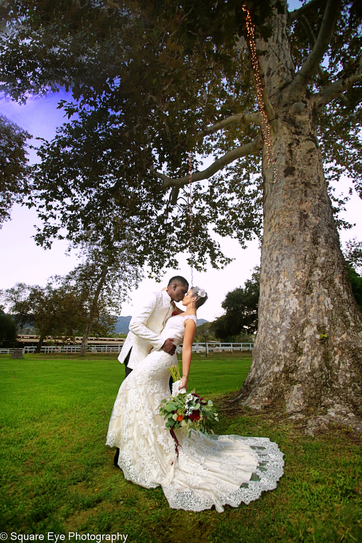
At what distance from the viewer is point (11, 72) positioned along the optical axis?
7820 millimetres

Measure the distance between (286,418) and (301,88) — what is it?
7.26 meters

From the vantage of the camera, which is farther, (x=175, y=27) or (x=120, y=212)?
(x=120, y=212)

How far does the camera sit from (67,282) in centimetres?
3025

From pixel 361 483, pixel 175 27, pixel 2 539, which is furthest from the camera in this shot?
pixel 175 27

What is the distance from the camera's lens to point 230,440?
4504 millimetres

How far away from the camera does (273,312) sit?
622cm

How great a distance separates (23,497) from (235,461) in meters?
2.45

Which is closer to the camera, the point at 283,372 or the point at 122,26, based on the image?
the point at 283,372

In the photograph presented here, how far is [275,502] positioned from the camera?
3.13 meters

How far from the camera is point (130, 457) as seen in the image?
3.65 metres

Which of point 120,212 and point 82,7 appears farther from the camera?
point 120,212

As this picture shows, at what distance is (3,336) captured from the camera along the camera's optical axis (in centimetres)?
3656

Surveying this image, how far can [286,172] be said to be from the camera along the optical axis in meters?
6.90

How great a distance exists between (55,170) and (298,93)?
738 centimetres

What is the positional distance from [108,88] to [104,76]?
360mm

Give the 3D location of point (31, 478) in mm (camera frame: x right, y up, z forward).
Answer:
(-1794, -2486, 3617)

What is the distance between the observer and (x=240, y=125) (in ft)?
42.1

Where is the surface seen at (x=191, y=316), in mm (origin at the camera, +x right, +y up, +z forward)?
(142, -602, 4020)

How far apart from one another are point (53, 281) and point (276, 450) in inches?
1221

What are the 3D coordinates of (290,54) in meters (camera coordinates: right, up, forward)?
(2.90, 5.72, 7.93)

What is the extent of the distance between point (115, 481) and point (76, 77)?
28.3 ft

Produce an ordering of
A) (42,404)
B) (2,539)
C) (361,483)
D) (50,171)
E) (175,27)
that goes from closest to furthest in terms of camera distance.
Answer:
(2,539)
(361,483)
(175,27)
(42,404)
(50,171)
